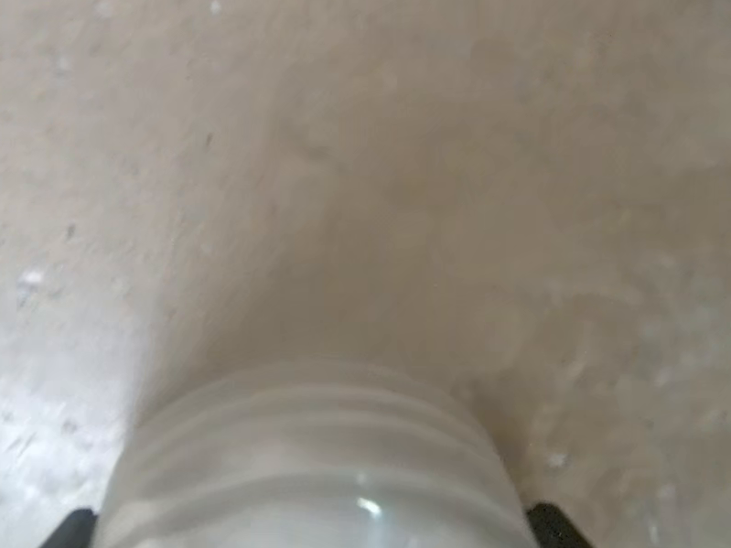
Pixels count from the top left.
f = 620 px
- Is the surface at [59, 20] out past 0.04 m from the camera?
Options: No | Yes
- Yes
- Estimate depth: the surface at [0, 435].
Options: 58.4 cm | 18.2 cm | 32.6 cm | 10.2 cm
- 10.2 cm
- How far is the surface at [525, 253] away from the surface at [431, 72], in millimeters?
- 29 mm
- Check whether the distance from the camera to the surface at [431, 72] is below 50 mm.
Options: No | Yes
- No
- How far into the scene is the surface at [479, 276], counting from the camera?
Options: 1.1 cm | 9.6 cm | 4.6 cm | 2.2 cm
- 9.6 cm
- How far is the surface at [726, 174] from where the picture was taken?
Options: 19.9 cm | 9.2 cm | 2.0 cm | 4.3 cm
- 9.2 cm
